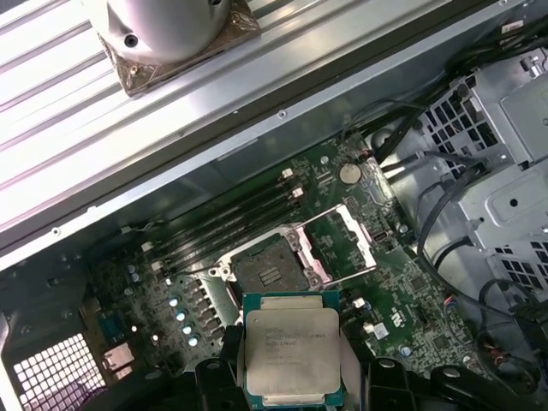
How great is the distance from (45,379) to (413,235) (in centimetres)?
32.0

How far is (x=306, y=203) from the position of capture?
0.33 m

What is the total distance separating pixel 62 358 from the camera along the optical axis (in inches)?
10.07

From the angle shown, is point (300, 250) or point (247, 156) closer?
point (247, 156)

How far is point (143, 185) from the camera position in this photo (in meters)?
0.18

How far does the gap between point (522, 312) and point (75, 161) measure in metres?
0.44

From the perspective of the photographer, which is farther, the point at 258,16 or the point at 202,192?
the point at 258,16

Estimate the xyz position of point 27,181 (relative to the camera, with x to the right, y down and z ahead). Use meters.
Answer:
(-0.261, -0.029, 0.359)

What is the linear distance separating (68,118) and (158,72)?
0.369ft

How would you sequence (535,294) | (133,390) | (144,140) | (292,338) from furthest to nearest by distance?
(144,140) > (535,294) > (292,338) > (133,390)

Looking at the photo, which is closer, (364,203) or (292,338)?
(292,338)

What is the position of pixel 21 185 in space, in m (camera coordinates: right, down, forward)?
(-0.267, -0.026, 0.359)

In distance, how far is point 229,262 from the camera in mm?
324

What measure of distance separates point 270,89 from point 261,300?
0.26 meters

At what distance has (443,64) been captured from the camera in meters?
0.28

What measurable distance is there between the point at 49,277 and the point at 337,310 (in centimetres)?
20.9

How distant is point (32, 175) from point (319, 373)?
0.36m

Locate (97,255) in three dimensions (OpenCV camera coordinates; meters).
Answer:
(-0.159, 0.042, 0.307)

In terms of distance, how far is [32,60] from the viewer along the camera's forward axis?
37.1 cm

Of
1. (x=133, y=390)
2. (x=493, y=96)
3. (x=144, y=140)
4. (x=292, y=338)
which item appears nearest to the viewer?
(x=133, y=390)

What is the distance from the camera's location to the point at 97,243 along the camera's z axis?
27.4cm

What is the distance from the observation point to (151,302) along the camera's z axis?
325 mm

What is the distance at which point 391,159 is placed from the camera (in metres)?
0.35
